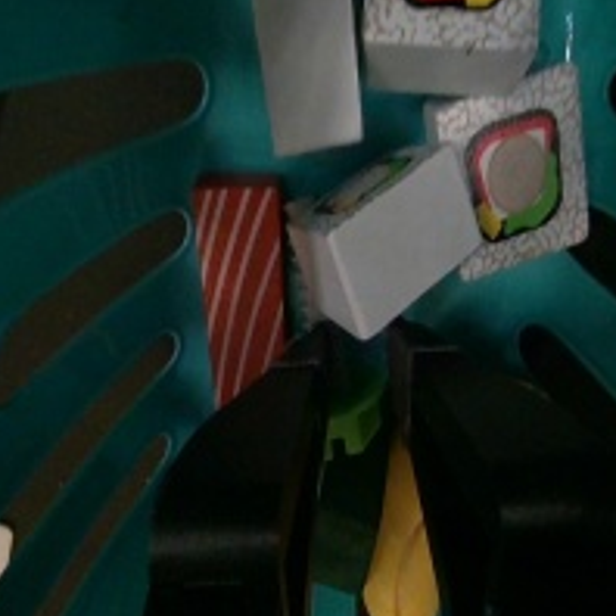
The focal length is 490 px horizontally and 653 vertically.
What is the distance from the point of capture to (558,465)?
72 millimetres

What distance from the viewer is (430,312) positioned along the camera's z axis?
16.9 centimetres

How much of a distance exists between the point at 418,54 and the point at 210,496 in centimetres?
9.2

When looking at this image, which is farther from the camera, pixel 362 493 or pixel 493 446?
pixel 362 493

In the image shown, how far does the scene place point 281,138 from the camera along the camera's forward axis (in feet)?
0.41

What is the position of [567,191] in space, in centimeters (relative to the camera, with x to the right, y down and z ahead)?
(7.4, -2.5, 13.5)

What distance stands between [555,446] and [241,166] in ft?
0.36

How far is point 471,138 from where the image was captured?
0.13 metres

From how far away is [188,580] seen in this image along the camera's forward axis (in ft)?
0.24

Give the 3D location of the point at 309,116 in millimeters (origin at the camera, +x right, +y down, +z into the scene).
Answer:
(0, -36, 123)

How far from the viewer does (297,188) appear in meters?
0.15

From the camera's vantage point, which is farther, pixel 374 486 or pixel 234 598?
pixel 374 486

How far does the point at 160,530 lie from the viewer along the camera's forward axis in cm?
7.3

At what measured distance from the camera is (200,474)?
7.8 cm

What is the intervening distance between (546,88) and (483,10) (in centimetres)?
3.0

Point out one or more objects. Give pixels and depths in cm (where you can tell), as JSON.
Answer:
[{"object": "white block", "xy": [406, 238]}, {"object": "tiny bright green screw", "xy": [350, 418], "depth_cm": 14.2}]

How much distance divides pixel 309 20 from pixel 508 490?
8.9cm
